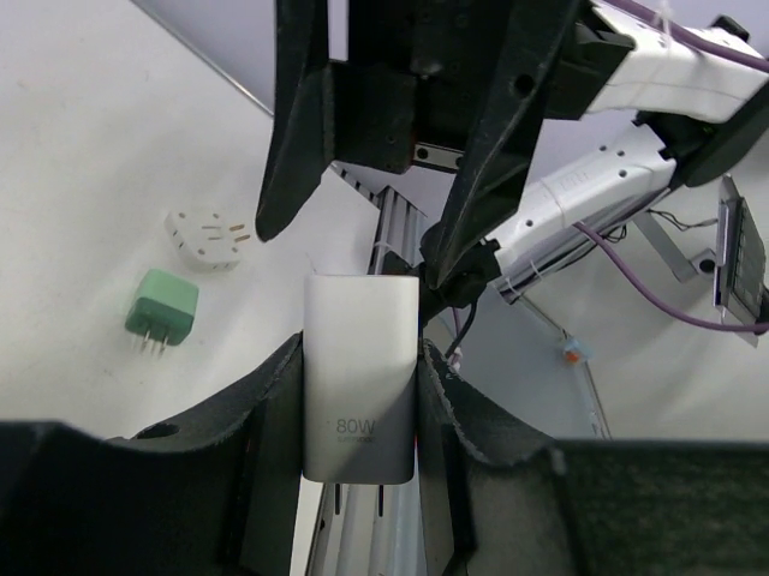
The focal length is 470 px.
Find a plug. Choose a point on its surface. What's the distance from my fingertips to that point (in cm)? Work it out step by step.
Where the fingertips would meet: at (364, 347), depth ≈ 14.9 cm
Plug: at (358, 372), depth ≈ 12.2 cm
Forward = object depth − fingertip depth = 12.2 − 14.9 = -2.7 cm
Right of the fingertips ≈ 0.0 cm
Down from the fingertips ≈ 0.3 cm
Total distance = √(forward² + right² + down²) = √((-2.7)² + 0.0² + 0.3²) = 2.7 cm
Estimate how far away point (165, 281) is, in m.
0.35
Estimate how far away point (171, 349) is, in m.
0.35
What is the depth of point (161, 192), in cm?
43.5
